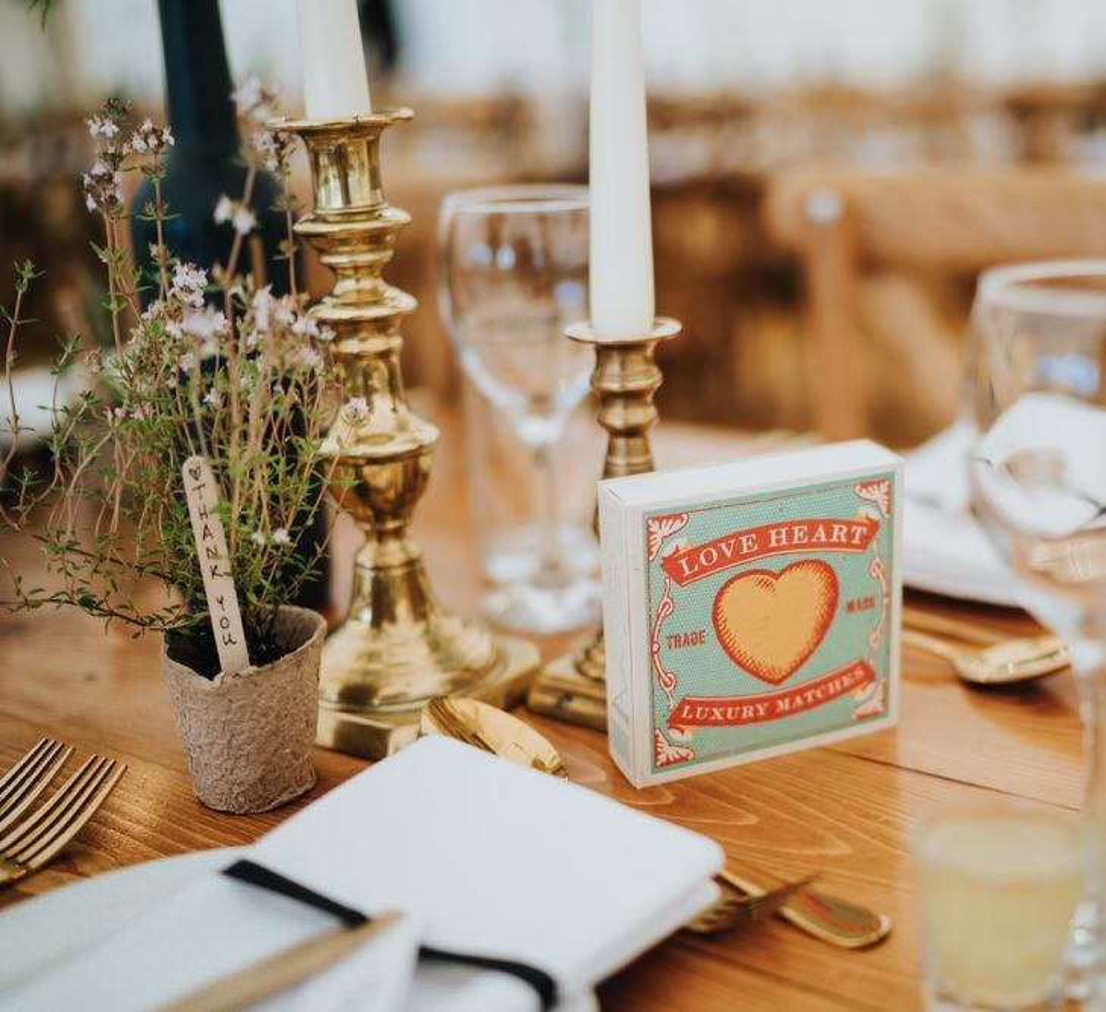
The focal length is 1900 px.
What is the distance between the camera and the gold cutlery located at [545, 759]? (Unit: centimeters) 67.2 cm.
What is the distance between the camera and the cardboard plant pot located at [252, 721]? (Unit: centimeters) 64.8 cm.
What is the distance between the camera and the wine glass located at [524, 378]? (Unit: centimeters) 80.2 cm.
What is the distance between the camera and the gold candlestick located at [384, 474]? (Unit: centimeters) 72.1 cm.
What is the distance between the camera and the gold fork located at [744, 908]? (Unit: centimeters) 58.1 cm.
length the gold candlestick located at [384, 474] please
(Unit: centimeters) 23.5 cm.
